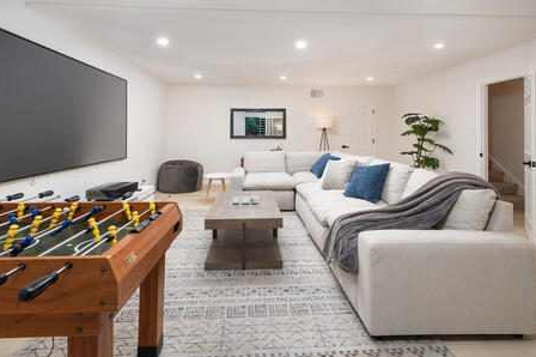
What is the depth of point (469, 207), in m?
1.823
